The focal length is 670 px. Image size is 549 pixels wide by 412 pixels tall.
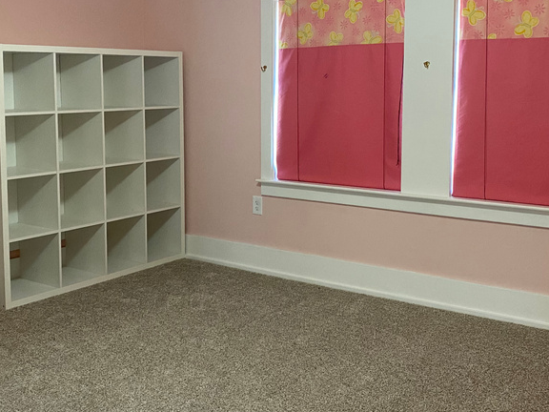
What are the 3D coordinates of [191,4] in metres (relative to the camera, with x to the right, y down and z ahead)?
(-0.56, -1.35, 4.38)

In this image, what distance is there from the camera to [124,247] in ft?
14.4

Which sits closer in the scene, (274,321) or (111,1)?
(274,321)

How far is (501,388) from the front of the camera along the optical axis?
271 cm

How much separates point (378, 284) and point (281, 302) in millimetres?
576

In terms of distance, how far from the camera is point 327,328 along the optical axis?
3.33 m

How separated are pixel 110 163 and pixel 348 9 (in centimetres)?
168

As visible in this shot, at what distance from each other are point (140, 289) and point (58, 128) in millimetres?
1082

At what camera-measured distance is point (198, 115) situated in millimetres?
4477

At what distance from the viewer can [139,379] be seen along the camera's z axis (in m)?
2.76

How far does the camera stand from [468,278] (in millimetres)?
3567

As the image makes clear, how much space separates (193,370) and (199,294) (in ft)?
3.27

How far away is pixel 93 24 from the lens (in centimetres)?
434

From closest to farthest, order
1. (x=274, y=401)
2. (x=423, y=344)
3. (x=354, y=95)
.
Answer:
(x=274, y=401) < (x=423, y=344) < (x=354, y=95)

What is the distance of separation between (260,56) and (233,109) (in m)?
0.39

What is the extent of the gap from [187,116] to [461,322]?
7.30ft

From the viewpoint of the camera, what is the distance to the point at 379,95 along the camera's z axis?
12.2ft

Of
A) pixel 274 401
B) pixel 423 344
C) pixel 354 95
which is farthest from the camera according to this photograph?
pixel 354 95

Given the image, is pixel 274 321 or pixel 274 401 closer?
pixel 274 401

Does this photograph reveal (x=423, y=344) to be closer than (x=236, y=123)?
Yes

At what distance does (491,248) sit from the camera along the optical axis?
3.48 m

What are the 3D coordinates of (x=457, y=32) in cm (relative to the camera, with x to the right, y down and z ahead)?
(93, -89, 342)

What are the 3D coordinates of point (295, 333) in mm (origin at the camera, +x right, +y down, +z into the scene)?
(100, 603, 3263)
